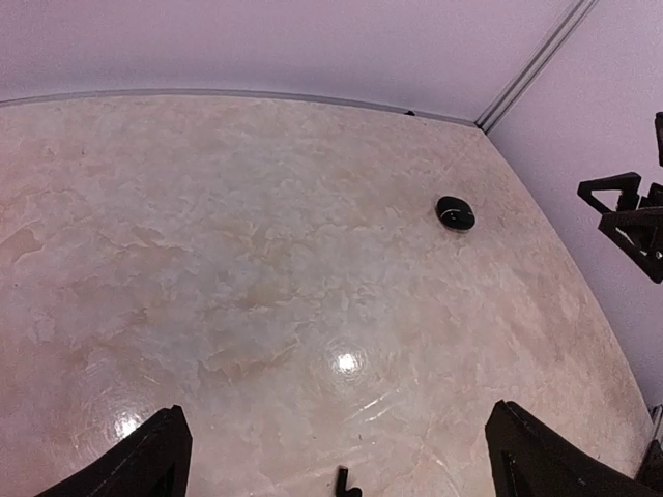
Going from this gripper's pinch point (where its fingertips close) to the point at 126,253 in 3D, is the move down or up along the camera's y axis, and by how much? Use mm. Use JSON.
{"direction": "up", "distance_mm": 48}

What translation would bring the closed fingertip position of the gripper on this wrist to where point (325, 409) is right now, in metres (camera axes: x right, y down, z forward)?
(-0.006, 0.069, 0.163)

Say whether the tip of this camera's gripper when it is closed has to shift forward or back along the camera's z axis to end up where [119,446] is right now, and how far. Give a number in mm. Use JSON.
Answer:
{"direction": "back", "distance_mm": 26}

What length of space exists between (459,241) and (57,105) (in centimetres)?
50.6

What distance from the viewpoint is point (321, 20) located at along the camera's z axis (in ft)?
1.368

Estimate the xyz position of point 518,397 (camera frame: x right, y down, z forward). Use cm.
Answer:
(20.2, 16.1, 34.1)

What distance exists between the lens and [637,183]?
0.282m

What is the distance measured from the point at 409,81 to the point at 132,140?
46.1 cm

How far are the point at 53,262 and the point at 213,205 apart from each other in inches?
5.95

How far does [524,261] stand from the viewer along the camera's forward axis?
1.614ft

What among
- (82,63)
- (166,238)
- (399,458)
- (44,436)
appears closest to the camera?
(44,436)

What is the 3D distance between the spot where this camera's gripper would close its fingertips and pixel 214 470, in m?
0.161

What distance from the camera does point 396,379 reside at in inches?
11.62

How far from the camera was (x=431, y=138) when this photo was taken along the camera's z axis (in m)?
0.578

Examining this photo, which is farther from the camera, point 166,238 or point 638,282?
point 638,282

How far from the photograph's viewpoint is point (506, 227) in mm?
522

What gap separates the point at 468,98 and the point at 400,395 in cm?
62.7

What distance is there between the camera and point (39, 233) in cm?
23.0

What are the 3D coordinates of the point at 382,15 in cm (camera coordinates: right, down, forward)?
(7.0, -32.9, 43.9)

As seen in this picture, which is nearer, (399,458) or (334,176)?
(399,458)

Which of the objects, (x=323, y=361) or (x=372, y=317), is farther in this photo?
(x=372, y=317)

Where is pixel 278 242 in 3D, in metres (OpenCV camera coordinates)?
(-0.049, -0.006, 0.326)

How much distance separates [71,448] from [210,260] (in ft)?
0.594

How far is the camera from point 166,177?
0.313 meters

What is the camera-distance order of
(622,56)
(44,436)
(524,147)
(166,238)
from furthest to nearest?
1. (524,147)
2. (622,56)
3. (166,238)
4. (44,436)

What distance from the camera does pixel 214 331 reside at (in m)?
0.256

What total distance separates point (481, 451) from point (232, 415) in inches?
8.90
